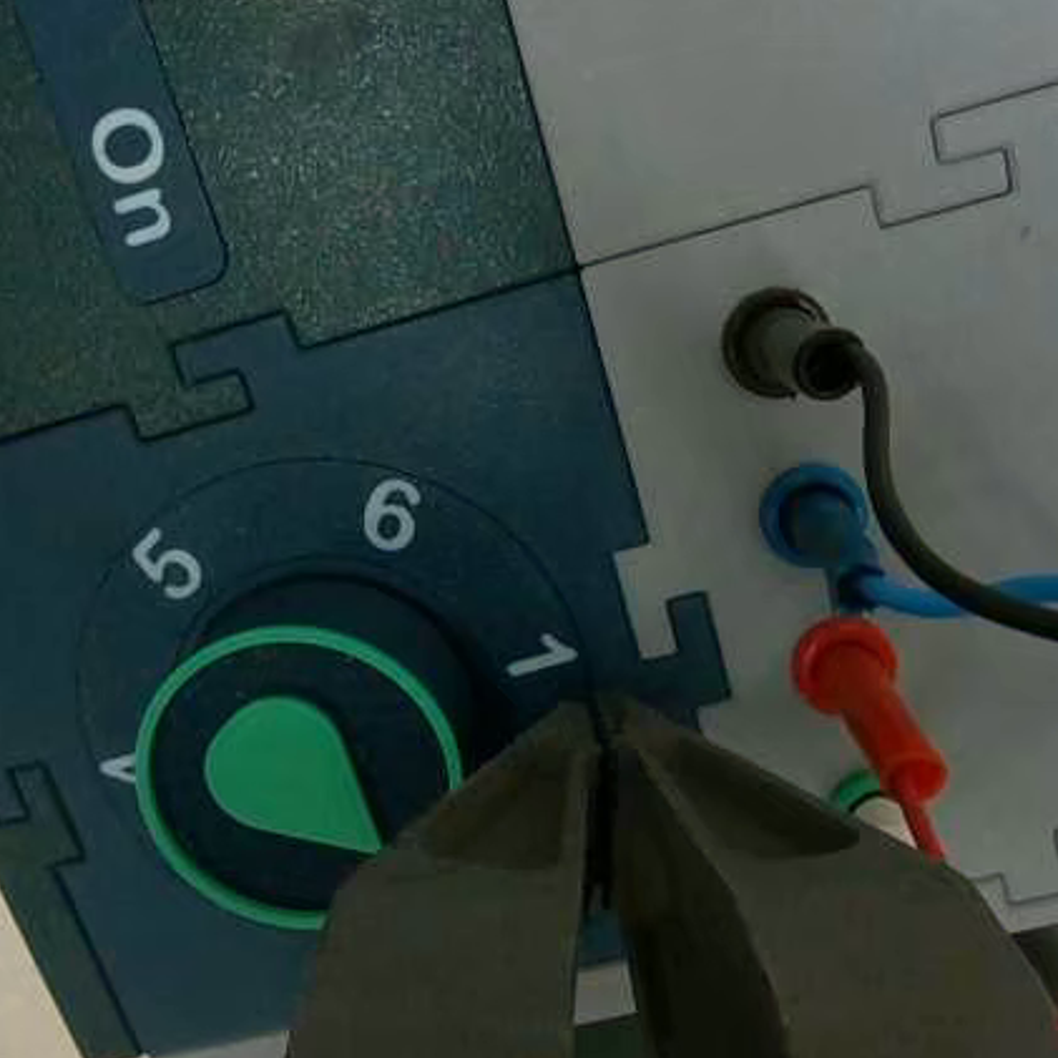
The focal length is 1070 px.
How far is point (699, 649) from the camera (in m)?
0.147
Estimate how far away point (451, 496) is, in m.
0.143
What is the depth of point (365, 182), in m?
0.133
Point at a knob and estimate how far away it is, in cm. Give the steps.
Pixel: (287, 777)
Edges: (172, 868), (424, 612)
Span in the image = √((424 − 172)² + (868 − 612)²) = 359 px
True span ≈ 4.6 cm
Depth = focal length × true span ÷ span in the image = 1070 × 4.6 ÷ 359 = 13.7 cm
